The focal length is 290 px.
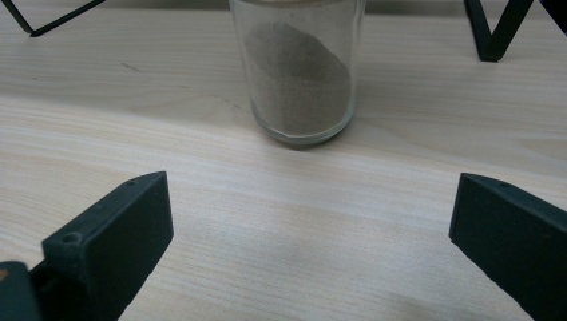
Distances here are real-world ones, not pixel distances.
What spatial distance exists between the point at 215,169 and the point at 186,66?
13.8cm

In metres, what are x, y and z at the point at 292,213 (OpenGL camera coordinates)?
(0.005, -0.030, -0.162)

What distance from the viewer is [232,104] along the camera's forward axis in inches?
9.16

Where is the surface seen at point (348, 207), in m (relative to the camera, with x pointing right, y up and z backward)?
(0.036, -0.027, -0.162)

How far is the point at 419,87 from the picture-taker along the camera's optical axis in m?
0.228

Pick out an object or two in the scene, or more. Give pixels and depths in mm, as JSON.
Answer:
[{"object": "white-capped jar", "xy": [298, 74], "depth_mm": 156}]

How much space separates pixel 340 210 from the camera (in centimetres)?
16.1

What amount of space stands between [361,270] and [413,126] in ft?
0.366

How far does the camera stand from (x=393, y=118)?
0.679 feet

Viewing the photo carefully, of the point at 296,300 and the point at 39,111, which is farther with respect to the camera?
the point at 39,111

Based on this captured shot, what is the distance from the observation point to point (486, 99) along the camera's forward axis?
0.695 ft

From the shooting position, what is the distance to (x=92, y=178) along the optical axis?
0.192m

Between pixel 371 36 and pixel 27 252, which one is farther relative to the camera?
pixel 371 36

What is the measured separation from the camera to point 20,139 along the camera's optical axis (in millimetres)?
225

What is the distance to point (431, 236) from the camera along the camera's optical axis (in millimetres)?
146

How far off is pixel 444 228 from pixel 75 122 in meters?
0.273

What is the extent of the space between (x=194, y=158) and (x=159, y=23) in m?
0.237
